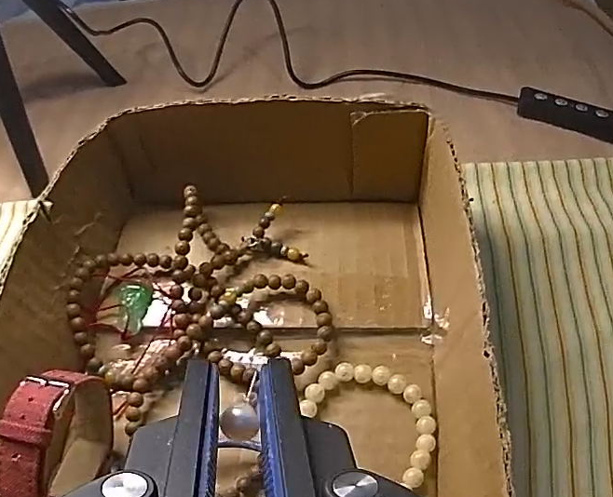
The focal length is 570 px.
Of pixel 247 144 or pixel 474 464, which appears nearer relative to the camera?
pixel 474 464

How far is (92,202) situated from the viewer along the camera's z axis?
0.27 m

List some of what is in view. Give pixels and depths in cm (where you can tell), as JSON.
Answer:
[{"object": "green pendant", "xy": [136, 303], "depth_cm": 25.5}, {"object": "single pearl", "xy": [241, 420]}, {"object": "cream bead bracelet", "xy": [390, 401]}, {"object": "open cardboard box", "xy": [455, 206], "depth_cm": 22.1}, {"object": "red watch strap", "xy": [36, 434], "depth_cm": 16.4}]

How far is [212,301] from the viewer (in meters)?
0.26

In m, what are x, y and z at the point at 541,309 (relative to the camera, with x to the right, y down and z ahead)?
(0.108, 0.028, 0.247)

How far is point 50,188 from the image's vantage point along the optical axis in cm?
23.4

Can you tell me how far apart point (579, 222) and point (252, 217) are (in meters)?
0.17

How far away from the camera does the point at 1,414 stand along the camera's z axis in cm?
18.8

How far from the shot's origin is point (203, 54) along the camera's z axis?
16.21 inches

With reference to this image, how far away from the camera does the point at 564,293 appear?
0.25 m

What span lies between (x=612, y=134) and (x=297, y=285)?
0.22m

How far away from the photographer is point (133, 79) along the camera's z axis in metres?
0.40

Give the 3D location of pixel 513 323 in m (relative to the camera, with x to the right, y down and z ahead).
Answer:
(0.093, 0.034, 0.244)

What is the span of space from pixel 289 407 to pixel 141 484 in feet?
0.11

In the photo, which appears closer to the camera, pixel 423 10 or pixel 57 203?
pixel 57 203

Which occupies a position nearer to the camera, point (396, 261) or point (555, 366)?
point (555, 366)

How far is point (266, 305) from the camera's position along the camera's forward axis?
0.26 m

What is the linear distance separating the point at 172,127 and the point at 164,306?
0.283ft
